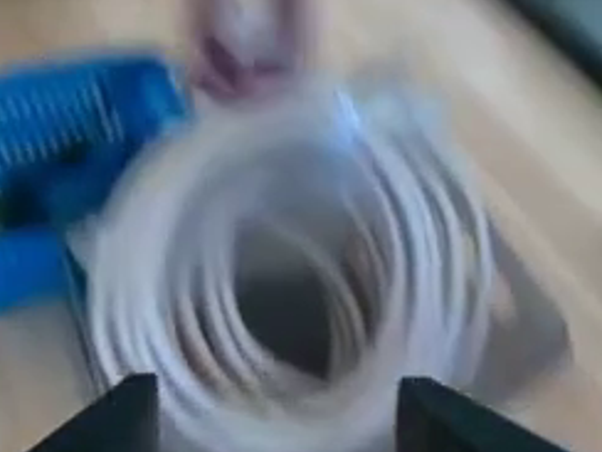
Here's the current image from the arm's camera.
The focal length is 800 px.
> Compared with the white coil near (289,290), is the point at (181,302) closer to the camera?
Yes
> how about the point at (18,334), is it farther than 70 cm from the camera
No
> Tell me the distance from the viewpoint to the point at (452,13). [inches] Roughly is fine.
26 in
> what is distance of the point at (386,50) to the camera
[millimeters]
616 mm
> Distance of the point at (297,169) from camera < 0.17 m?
No
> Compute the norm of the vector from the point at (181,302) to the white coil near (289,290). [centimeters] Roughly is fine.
14 cm
